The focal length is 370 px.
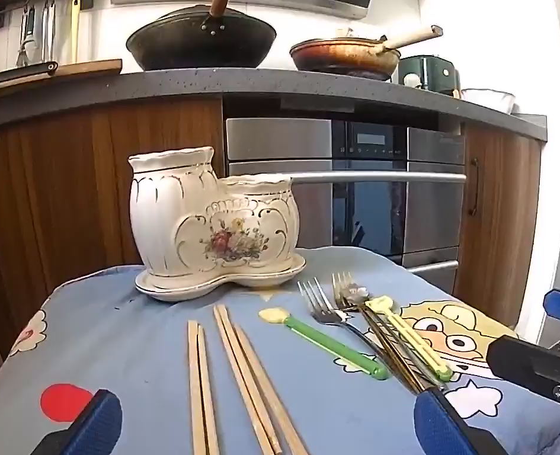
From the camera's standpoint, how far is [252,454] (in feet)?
0.518

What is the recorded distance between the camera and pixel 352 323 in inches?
12.04

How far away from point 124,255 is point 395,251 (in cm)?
56.4

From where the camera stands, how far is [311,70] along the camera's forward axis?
3.211 ft

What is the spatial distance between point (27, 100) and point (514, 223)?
1.233 metres

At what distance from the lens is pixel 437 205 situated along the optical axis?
0.815m

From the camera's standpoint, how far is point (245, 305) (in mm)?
345

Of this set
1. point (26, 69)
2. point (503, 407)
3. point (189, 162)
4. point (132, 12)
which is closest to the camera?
point (503, 407)

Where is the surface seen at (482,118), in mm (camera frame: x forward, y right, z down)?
(796, 504, -297)

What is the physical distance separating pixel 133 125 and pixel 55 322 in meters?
0.349

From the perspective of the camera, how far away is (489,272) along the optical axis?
960 mm

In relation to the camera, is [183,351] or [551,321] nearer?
[183,351]

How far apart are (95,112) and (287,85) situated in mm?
314

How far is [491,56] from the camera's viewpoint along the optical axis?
3.536 ft

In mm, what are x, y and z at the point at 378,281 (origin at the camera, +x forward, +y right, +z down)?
(402, 113, 59)

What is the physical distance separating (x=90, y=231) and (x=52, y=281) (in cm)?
11.0

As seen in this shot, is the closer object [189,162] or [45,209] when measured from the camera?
[189,162]

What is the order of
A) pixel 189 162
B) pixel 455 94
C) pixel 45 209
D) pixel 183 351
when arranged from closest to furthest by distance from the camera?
pixel 183 351 → pixel 189 162 → pixel 45 209 → pixel 455 94

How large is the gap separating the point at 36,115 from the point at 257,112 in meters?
0.405

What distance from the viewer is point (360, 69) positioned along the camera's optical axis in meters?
0.913

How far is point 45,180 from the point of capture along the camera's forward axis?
49.2 cm

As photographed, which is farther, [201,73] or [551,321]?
[551,321]

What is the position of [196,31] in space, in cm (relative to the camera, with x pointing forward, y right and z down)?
(67.5, -16.6, -41.9)
